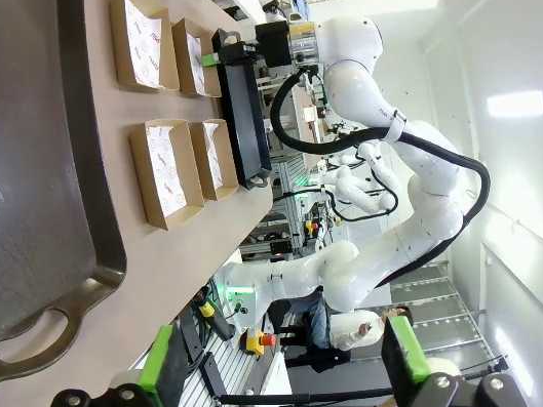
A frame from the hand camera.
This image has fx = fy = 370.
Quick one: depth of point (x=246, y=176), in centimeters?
Estimated at 90.9 centimeters.

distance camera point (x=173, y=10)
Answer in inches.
24.2 inches, roughly.

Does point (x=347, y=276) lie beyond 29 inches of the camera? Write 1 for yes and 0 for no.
1

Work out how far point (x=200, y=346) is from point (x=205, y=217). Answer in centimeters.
That's roughly 36.5 centimeters.

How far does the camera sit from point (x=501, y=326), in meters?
It's 3.327 meters away.

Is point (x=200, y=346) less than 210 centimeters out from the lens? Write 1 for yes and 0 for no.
1

